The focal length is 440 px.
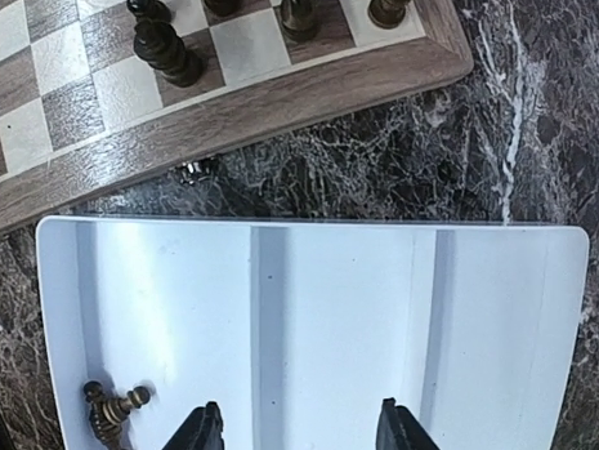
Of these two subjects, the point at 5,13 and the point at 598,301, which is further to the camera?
the point at 598,301

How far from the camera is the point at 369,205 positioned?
219 millimetres

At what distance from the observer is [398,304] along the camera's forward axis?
221 mm

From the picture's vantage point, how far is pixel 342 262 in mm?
219

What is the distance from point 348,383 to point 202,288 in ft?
0.301

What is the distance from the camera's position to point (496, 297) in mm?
221

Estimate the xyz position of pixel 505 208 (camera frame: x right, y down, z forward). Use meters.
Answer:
(0.111, -0.008, 0.220)

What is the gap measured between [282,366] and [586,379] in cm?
19.5

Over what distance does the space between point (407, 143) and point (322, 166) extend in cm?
4.5

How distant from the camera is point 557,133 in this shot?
0.216m

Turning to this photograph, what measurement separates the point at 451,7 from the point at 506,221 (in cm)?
11.5

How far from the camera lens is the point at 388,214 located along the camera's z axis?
22.0 centimetres

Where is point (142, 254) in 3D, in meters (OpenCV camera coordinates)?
(-0.081, 0.016, 0.219)

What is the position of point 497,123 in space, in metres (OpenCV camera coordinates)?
(0.106, -0.053, 0.215)

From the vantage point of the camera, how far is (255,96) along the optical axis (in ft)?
0.621

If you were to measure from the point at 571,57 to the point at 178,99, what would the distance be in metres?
0.219

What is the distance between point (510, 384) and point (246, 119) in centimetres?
20.5

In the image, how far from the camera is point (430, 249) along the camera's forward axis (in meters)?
0.218

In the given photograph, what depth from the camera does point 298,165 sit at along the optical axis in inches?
8.54
